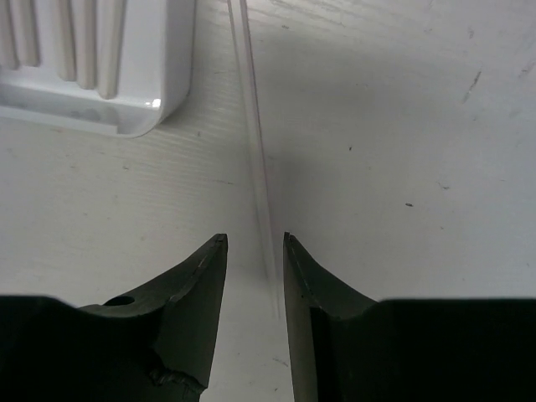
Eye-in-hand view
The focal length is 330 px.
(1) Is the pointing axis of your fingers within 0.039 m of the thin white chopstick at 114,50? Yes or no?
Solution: No.
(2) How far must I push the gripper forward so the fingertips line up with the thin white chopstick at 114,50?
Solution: 0.072 m.
